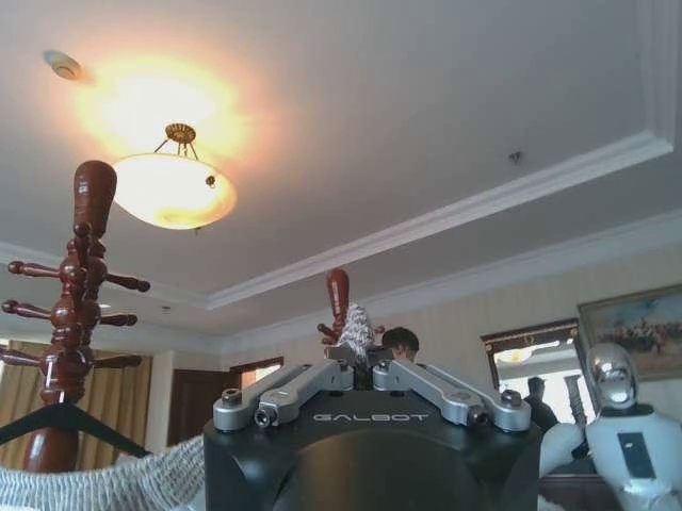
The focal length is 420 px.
Prompt: Measured from the camera, is the spot at (38, 463) farther than the spot at (111, 410)? Yes or no?
Response: No.

Prompt: Measured from the camera, is the spot at (351, 66) farther than the spot at (232, 344)? Yes or no?
Response: No.

Prompt: Measured from the camera, is the spot at (213, 336) farther than the spot at (163, 307)? Yes or no?
Response: Yes.

Prompt: What is the distance between the camera and the spot at (199, 138)? No need to be exact. Say it as you would aloud.
Response: Two hundred fourteen centimetres.

